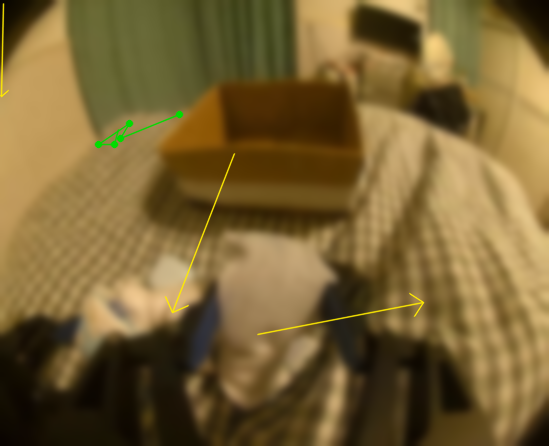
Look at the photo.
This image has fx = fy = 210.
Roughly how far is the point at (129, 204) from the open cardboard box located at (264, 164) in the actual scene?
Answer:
roughly 20.1 centimetres
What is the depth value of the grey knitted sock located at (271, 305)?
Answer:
The depth is 10.6 centimetres.
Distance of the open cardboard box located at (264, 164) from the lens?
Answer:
It's 18.8 centimetres away.
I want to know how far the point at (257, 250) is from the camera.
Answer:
The camera is 11.5 centimetres from the point at (257, 250).
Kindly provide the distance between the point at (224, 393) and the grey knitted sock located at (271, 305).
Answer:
Roughly 10.5 centimetres in a straight line.
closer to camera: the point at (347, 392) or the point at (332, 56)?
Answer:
Going with the point at (347, 392).
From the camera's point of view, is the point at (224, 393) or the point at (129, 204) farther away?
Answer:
The point at (129, 204), by depth.
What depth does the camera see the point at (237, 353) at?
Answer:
11.1 centimetres from the camera.
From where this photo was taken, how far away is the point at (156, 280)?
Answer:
That's 19.5 centimetres.
